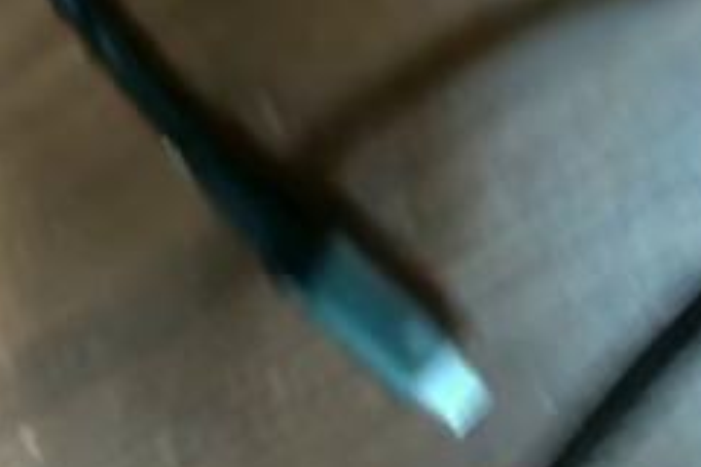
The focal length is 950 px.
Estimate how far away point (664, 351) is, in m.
0.122
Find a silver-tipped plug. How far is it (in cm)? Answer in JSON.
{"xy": [387, 328], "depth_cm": 12.0}
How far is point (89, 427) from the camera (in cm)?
13.7
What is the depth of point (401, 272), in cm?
11.8
